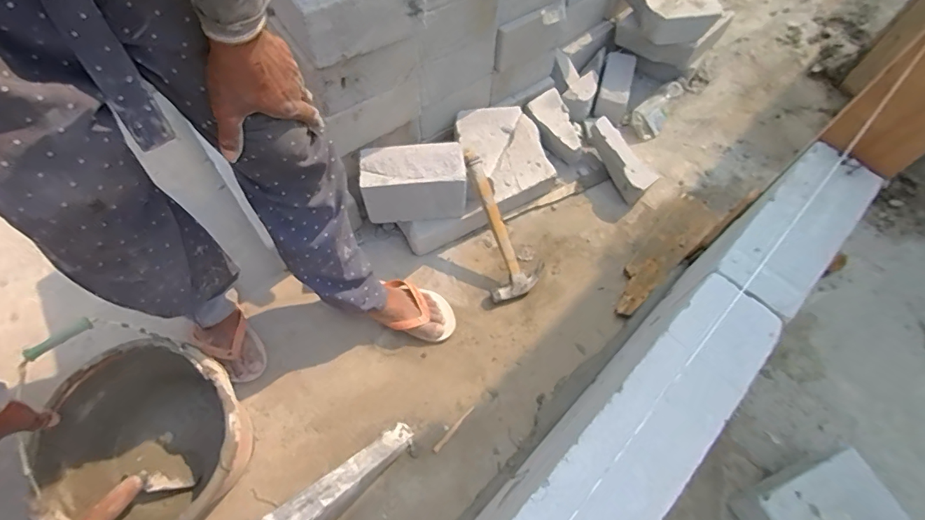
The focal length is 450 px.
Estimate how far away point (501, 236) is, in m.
0.914
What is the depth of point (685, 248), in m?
0.995
